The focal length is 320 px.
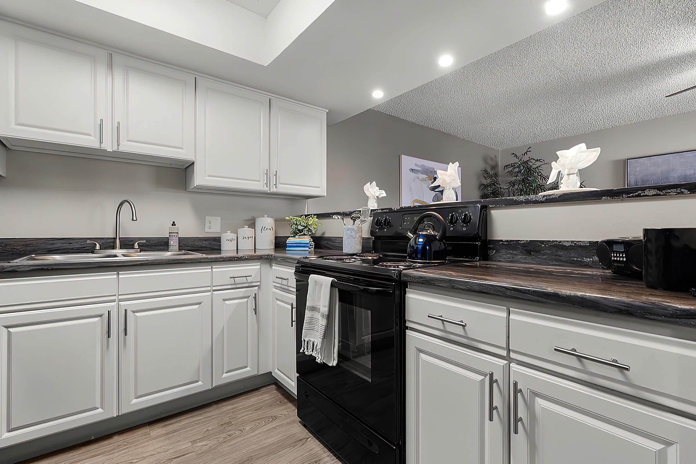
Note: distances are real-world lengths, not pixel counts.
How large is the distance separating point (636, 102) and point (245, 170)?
4.43m

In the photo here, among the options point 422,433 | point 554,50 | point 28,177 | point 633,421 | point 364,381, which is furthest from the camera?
point 554,50

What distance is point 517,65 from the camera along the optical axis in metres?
2.96

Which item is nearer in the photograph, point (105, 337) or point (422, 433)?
point (422, 433)

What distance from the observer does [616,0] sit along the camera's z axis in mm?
2189

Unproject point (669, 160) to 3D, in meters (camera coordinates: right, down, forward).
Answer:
(3.75, -0.83, 3.77)

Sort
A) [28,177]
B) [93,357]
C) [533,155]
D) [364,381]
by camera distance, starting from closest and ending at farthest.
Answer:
[364,381]
[93,357]
[28,177]
[533,155]

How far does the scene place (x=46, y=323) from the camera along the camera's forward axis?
57.8 inches

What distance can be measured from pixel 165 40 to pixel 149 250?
1.33m

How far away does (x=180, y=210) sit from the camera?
7.88 ft

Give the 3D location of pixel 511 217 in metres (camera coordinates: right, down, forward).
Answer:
(0.75, -0.07, 1.49)

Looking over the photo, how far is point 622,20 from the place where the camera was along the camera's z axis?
2381mm

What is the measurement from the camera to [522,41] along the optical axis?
2594 millimetres

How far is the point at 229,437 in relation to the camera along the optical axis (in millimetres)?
1638

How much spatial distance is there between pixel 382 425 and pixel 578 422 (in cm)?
68

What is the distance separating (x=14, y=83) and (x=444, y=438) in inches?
99.5

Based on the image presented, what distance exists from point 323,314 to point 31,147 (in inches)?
77.7

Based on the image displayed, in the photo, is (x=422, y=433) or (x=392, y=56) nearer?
(x=422, y=433)

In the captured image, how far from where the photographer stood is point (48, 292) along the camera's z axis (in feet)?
4.80

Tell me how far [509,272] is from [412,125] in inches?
138

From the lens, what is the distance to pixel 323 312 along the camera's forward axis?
1.44m

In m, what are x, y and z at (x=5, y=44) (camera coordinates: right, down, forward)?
(-1.72, -0.94, 1.62)
